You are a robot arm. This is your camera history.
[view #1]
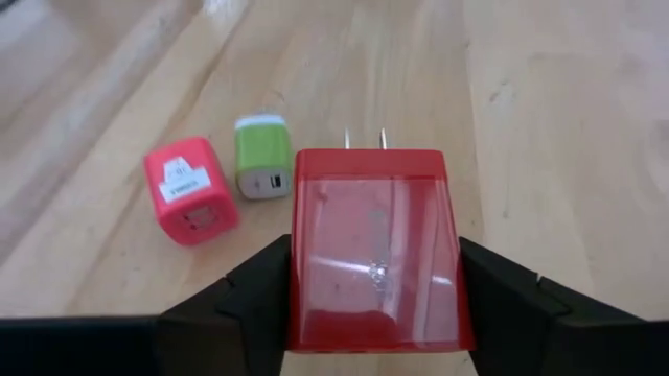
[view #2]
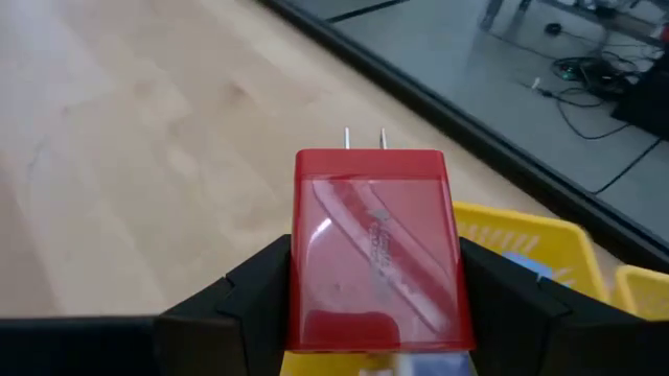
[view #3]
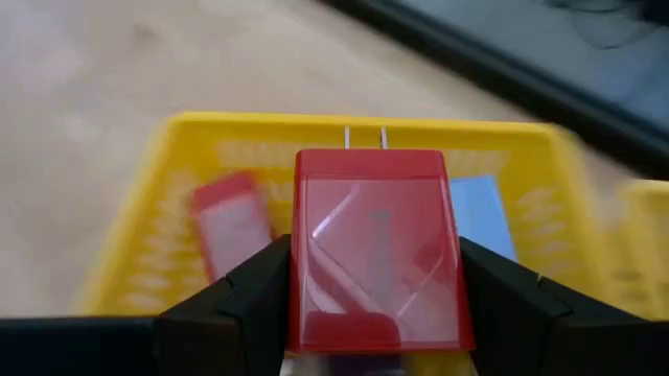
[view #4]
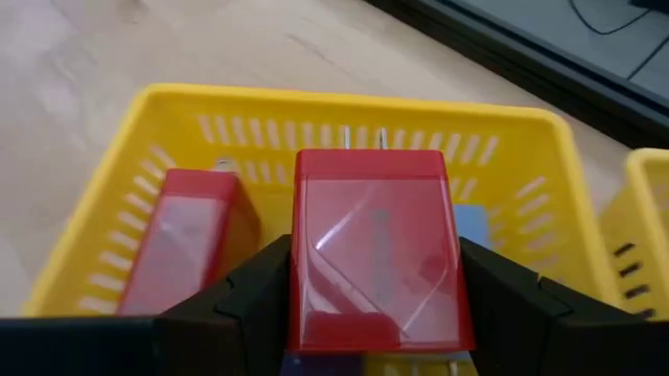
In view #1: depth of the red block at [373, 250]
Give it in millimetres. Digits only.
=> 82
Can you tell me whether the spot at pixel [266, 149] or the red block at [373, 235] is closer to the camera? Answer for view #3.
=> red block at [373, 235]
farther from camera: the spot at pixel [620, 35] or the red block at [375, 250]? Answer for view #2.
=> spot at pixel [620, 35]
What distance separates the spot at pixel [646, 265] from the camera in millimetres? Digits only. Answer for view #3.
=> 92
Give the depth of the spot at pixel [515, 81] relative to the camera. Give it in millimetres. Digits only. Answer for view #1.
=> 248
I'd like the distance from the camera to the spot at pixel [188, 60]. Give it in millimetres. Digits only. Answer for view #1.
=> 274
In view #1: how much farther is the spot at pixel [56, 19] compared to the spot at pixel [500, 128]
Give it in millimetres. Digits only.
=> 103
